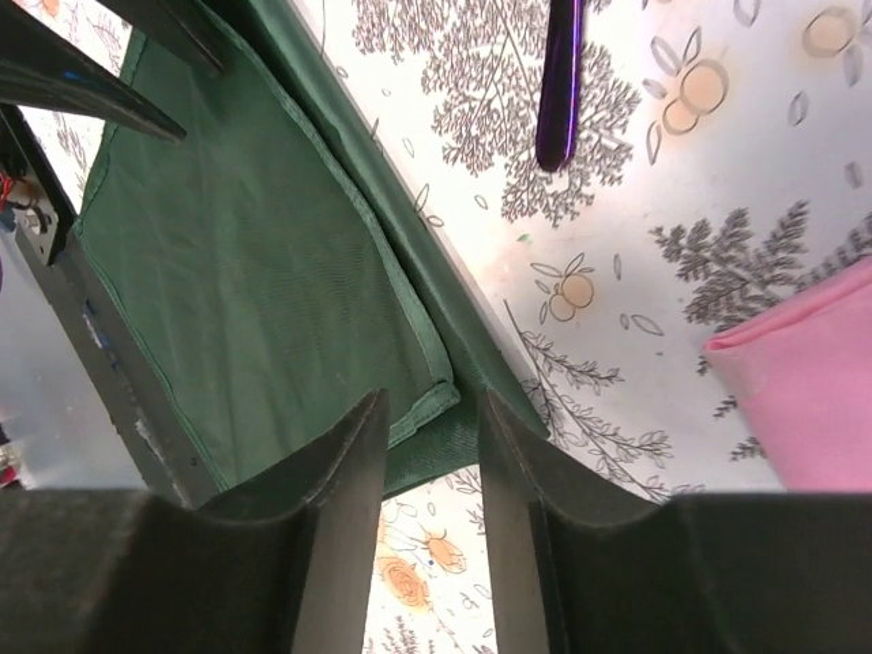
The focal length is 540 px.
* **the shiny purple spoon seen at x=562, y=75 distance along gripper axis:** 6.1 cm.
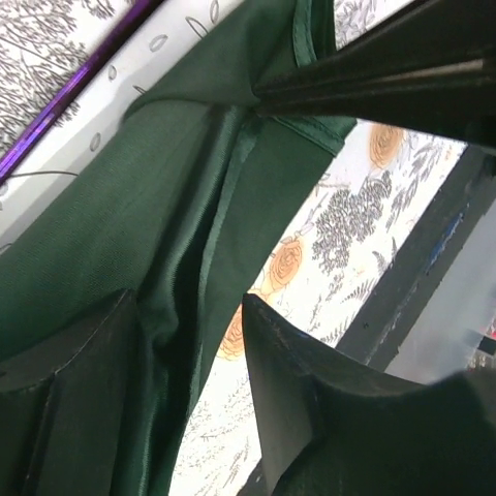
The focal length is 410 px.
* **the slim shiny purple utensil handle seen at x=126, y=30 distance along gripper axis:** 4.6 cm.
